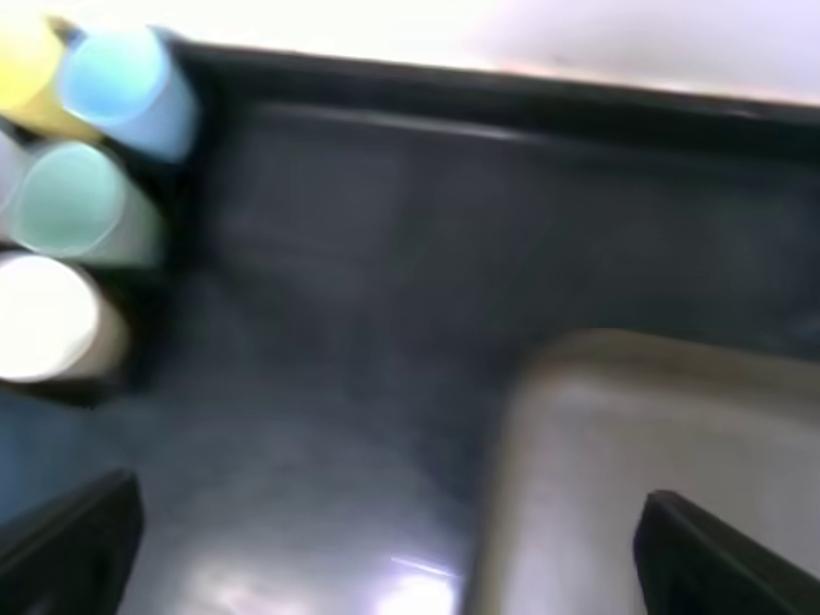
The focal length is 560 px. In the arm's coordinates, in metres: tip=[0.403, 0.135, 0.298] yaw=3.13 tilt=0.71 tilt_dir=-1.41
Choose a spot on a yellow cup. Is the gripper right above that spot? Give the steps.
Yellow cup: at (9, 57)
Where the gripper would land: (451, 445)
Offset right in the image ~ -0.294 m
Offset up in the image ~ 0.250 m
Image right, in the arm's axes = (cos(yaw), sin(yaw)) = (cos(3.13), sin(3.13)) = (-1.000, 0.012)
Image up, in the arm's axes = (-sin(yaw), cos(yaw)) = (-0.012, -1.000)
Move = offset right * image right + offset up * image up = -0.294 * (-1.000, 0.012) + 0.250 * (-0.012, -1.000) = (0.291, -0.254) m
New position = tip + move = (0.403, 0.135) + (0.291, -0.254) = (0.694, -0.119) m
Distance to move = sqrt(0.291**2 + (-0.254)**2) = 0.386 m
Lined up (within 0.02 m)? 0.386 >= 0.02, so no
